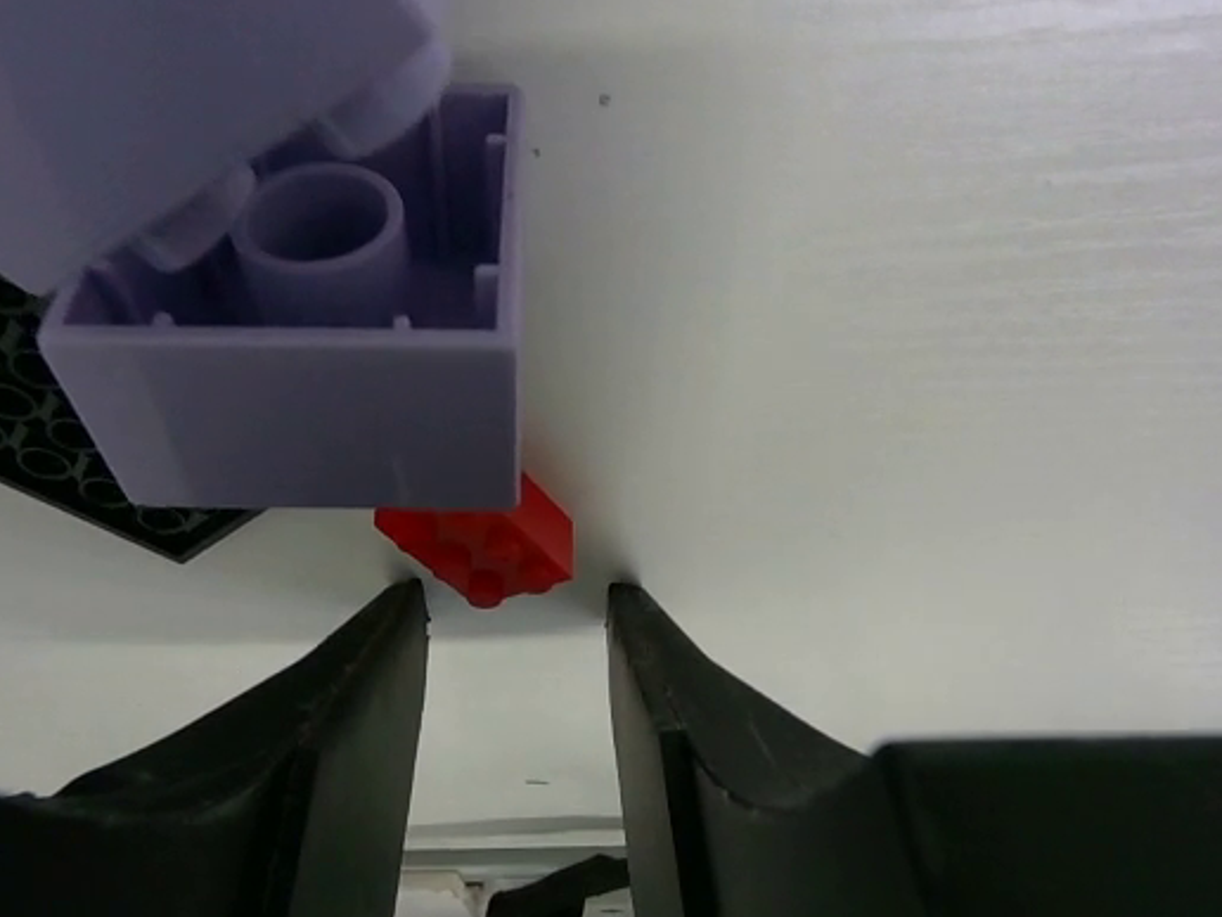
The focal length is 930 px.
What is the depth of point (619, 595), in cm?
13.4
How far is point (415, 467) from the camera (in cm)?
7.4
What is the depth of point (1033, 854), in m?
0.032
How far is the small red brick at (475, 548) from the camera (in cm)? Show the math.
Real size ~ 2.1 cm
Edge pixels: (420, 562), (572, 526)
Size in the image = sqrt((572 - 420)**2 + (562 - 526)**2) = 156 px
Depth = focal length * real size / size in the image = 930 * 2.1 / 156 = 12.5 cm
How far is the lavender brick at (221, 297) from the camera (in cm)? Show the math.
Real size ~ 3.2 cm
Edge pixels: (55, 297), (519, 297)
Size in the image = 519 - 55 = 464 px
Depth = focal length * real size / size in the image = 930 * 3.2 / 464 = 6.4 cm
